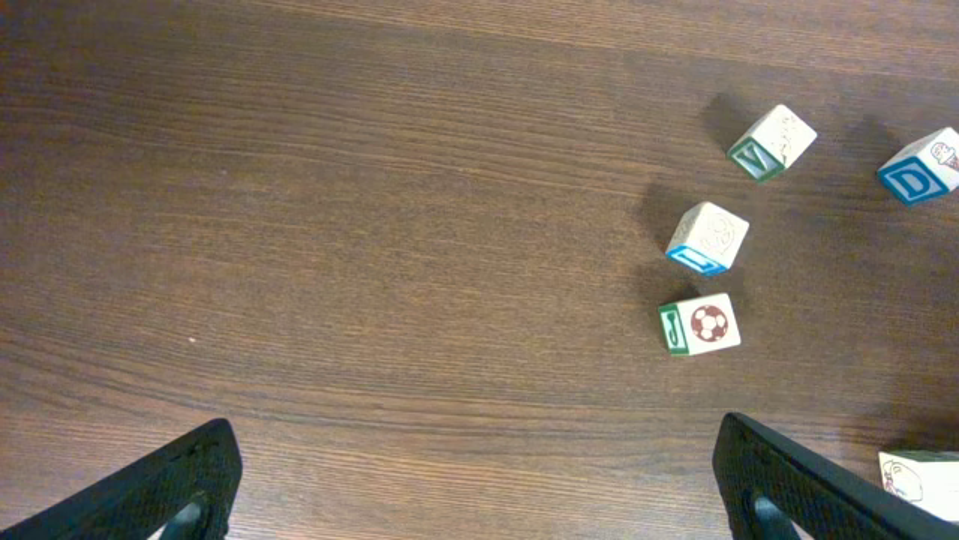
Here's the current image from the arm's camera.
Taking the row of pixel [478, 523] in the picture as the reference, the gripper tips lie above it.
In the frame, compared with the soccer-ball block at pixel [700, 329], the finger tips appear lower.
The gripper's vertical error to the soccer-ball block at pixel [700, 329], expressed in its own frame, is 7.7 centimetres down.
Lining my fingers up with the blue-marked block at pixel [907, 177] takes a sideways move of 27.2 centimetres to the right.
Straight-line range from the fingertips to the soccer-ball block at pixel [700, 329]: 21.7 centimetres.
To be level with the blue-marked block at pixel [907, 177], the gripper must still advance 23.1 centimetres.
